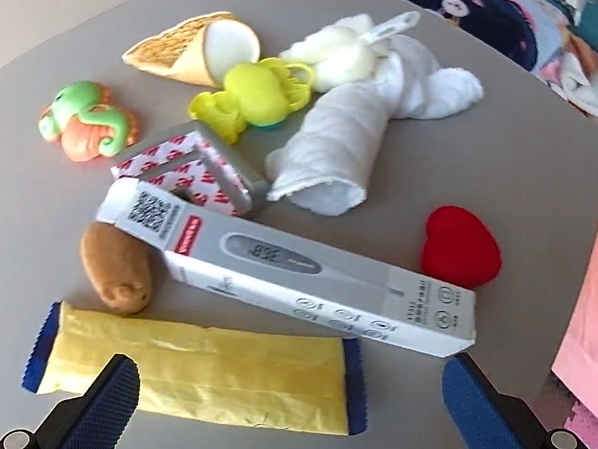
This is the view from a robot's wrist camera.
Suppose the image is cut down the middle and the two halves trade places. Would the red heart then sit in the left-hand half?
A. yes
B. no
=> A
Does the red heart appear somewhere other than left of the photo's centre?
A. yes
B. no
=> A
